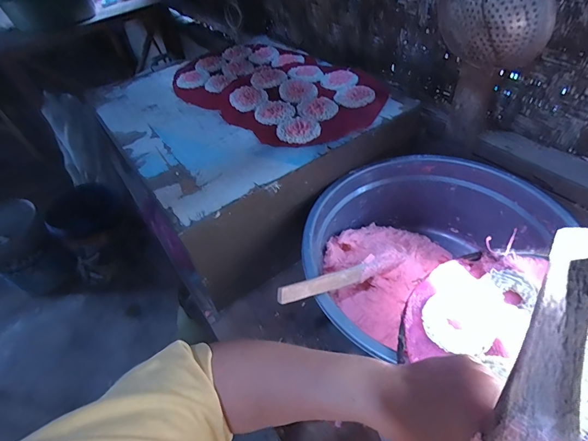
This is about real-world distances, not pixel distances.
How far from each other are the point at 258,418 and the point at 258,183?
1.153 ft

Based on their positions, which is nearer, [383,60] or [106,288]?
[383,60]

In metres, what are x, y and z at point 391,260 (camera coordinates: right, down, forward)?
(0.164, 0.067, 0.576)

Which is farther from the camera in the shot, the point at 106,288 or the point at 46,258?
the point at 106,288

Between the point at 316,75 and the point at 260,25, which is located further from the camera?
the point at 260,25

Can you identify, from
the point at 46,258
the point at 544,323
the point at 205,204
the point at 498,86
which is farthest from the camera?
the point at 46,258

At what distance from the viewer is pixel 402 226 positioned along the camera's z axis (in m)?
0.746

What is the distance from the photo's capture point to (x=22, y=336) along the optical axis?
1524mm

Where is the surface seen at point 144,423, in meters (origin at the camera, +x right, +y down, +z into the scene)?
(-0.101, 0.137, 0.233)

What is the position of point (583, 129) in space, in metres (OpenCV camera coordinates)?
(0.555, -0.175, 0.661)

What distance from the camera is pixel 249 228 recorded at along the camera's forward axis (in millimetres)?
599

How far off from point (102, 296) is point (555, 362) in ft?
5.937

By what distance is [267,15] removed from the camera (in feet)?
4.261

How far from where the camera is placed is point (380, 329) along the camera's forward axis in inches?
21.49

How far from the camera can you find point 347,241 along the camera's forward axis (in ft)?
2.123

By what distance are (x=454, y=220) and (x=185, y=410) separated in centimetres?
63.5

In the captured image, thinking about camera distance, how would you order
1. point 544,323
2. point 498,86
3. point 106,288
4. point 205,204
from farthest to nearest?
point 106,288
point 498,86
point 205,204
point 544,323

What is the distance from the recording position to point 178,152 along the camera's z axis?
2.126 feet

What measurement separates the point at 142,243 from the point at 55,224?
0.435 m

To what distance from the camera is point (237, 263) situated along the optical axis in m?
0.641

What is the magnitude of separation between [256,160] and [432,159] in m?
0.335

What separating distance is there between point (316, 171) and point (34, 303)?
161.9 cm

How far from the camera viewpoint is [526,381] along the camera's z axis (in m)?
0.172
